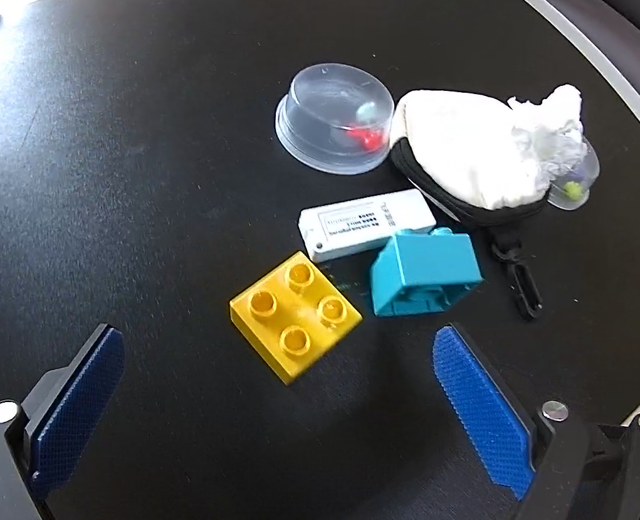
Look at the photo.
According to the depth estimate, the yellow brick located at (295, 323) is 121 mm from the camera.
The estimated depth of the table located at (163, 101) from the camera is 180 mm.
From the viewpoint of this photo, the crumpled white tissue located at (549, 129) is 146 mm away.
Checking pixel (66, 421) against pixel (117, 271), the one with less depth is pixel (66, 421).
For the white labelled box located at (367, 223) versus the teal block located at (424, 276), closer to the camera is the teal block.
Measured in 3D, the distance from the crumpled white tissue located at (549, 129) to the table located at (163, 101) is 193 mm.
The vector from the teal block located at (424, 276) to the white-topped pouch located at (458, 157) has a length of 76 mm.
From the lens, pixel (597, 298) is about 172 mm away.
